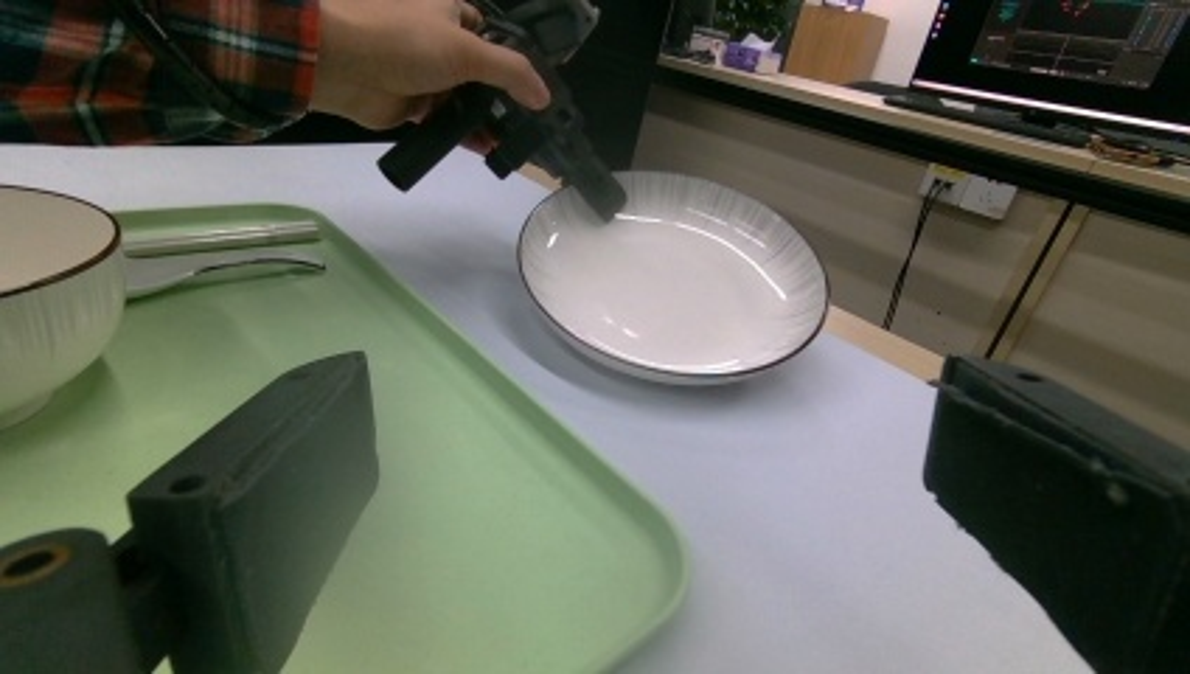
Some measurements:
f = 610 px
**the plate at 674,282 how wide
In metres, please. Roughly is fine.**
approx. 0.18 metres

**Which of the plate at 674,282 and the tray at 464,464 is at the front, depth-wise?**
the tray

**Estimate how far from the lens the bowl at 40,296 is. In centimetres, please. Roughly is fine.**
approx. 18 centimetres

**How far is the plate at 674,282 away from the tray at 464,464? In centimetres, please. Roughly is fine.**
approx. 19 centimetres

